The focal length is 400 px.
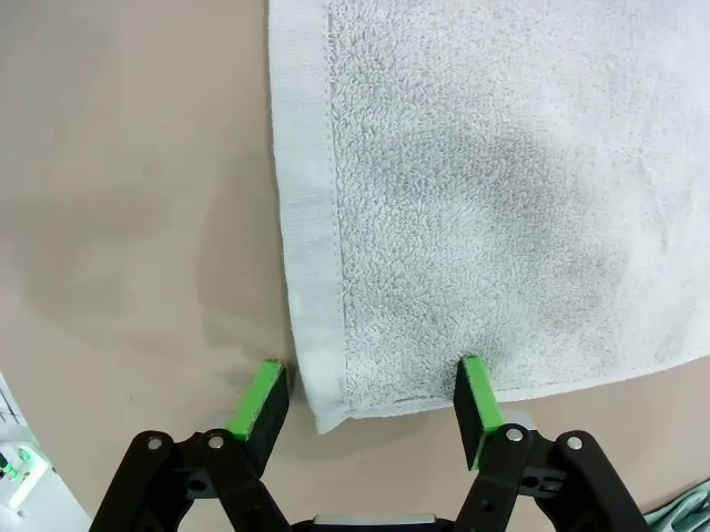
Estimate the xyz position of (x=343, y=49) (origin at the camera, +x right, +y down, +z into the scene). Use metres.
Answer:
(-0.004, -0.067, 0.106)

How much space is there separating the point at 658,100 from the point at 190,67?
6.60 inches

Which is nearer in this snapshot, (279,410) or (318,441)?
(279,410)

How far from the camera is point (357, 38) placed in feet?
0.345

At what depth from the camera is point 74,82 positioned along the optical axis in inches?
4.00

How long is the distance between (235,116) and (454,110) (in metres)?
0.067

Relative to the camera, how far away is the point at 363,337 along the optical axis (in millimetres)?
143

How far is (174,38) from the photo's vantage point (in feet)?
0.330

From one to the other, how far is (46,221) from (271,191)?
0.298 ft

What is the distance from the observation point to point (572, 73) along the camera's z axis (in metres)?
0.110

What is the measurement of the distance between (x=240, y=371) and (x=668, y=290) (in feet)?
0.622

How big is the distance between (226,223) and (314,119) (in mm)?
43

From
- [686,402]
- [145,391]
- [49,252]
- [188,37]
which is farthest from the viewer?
[686,402]

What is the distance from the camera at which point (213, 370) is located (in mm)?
146

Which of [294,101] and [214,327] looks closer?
[294,101]

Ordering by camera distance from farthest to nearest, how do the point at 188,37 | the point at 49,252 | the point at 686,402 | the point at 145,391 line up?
the point at 686,402 → the point at 145,391 → the point at 49,252 → the point at 188,37

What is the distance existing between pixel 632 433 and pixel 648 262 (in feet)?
0.366

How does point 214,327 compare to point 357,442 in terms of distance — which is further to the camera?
point 357,442

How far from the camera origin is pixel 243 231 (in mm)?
126

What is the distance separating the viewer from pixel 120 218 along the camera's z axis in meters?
0.121

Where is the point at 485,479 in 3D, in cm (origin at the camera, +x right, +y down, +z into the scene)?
(3.0, 4.7, 8.1)

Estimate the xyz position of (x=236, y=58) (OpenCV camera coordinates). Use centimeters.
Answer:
(-3.6, -6.5, 10.5)

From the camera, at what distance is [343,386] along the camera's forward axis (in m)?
0.150
